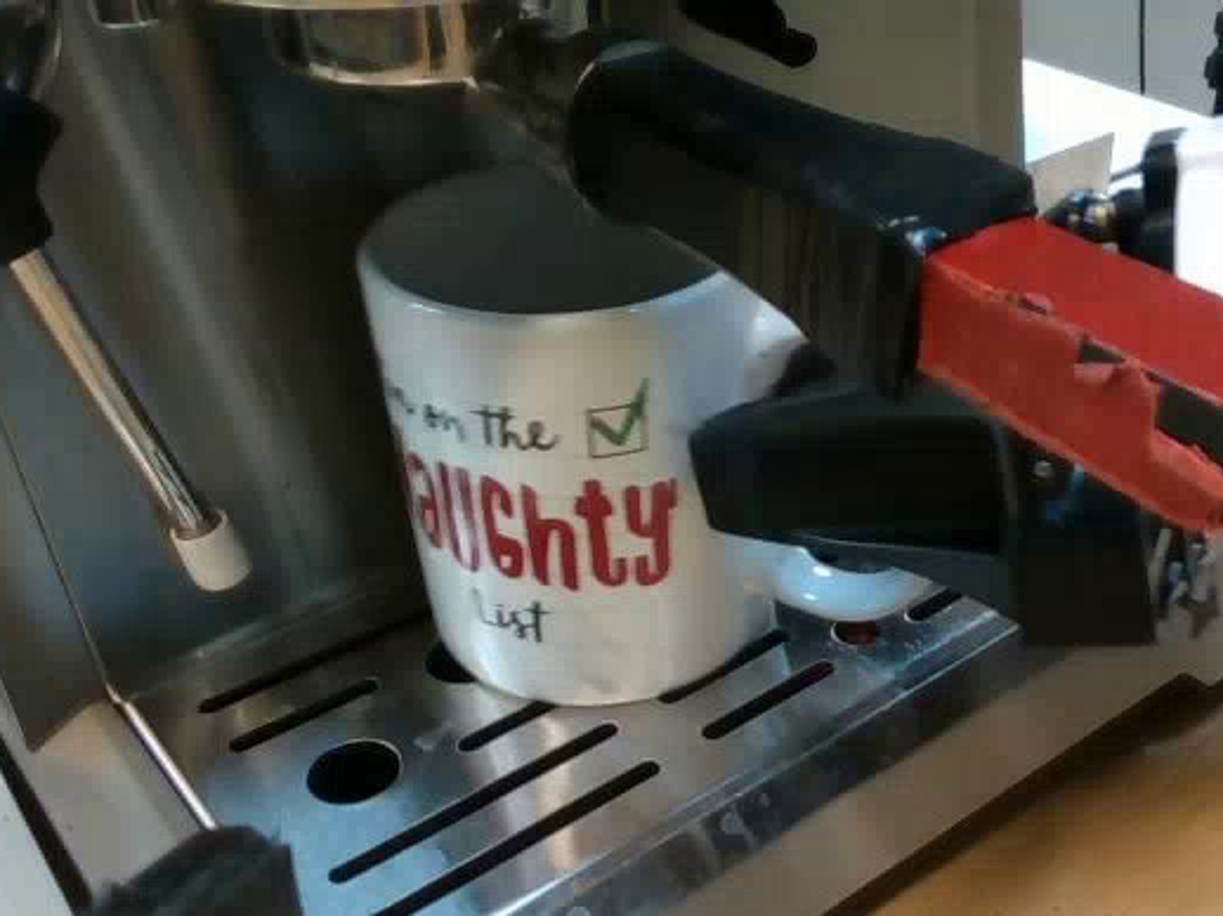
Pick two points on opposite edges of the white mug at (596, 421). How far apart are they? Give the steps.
Real size ~ 8.1 cm
Edges: (407, 488), (788, 355)
Size in the image = sqrt((788 - 407)**2 + (488 - 355)**2) = 404 px
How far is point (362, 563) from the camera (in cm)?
34.7
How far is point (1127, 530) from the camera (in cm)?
21.8
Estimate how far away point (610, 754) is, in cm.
30.6
